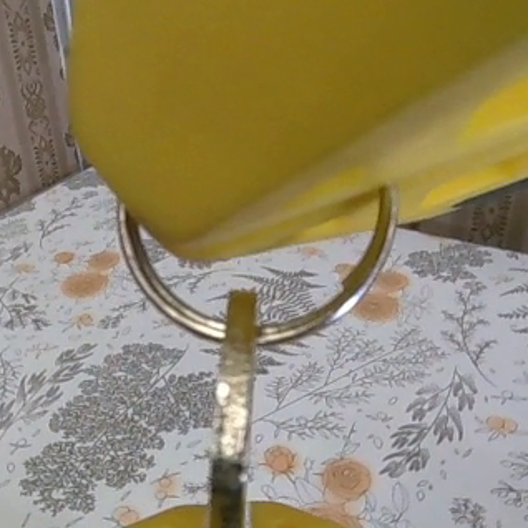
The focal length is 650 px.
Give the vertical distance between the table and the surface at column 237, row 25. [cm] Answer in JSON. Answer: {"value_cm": 27.9}
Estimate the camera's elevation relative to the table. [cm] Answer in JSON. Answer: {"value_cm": 28.6}
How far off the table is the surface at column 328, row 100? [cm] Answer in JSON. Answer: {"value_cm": 27.5}
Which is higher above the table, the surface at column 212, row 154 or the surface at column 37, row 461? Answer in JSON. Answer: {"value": "surface at column 212, row 154"}
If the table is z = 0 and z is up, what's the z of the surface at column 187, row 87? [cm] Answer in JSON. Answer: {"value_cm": 27.5}
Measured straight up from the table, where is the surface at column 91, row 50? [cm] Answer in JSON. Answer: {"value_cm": 27.6}
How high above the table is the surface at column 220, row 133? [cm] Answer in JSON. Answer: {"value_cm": 27.2}
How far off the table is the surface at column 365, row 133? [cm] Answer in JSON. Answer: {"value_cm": 27.4}
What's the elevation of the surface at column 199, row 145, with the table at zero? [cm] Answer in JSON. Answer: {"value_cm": 27.1}
